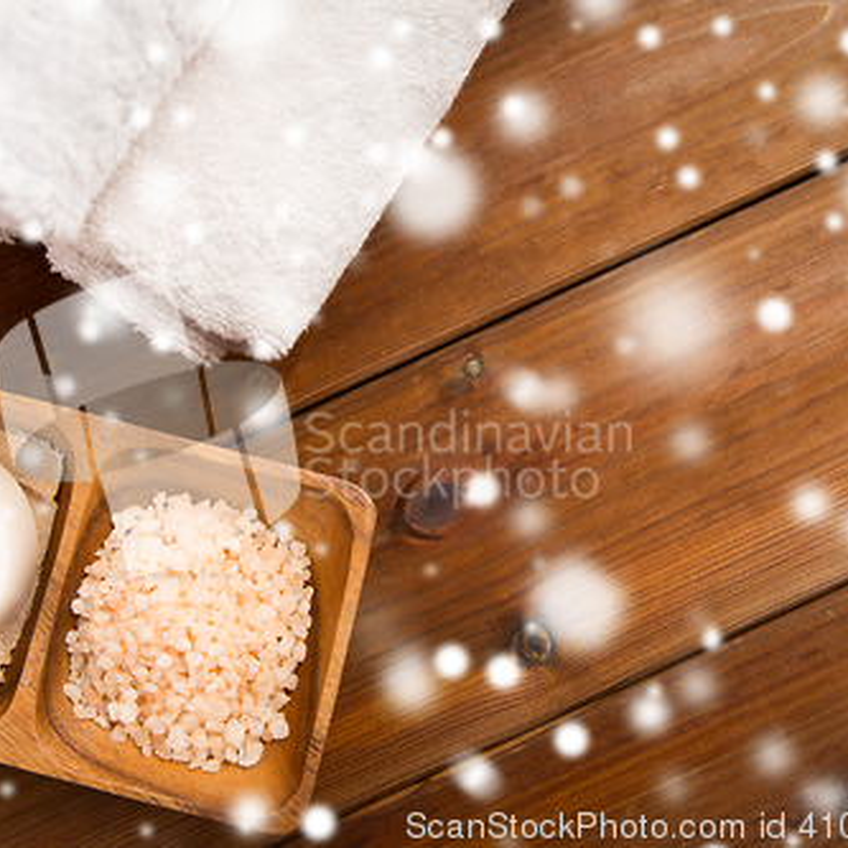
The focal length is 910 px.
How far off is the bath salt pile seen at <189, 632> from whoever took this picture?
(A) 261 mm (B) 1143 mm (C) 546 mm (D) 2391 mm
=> (A) 261 mm
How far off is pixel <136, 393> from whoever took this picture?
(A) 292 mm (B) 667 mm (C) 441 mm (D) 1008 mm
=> (A) 292 mm
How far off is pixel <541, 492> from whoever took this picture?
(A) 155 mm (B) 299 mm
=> (B) 299 mm
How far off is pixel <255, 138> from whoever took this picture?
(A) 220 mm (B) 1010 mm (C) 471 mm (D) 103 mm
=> (A) 220 mm
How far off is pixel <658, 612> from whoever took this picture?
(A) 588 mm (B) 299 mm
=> (B) 299 mm
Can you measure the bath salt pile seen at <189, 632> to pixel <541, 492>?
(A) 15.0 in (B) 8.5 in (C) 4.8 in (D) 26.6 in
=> (C) 4.8 in
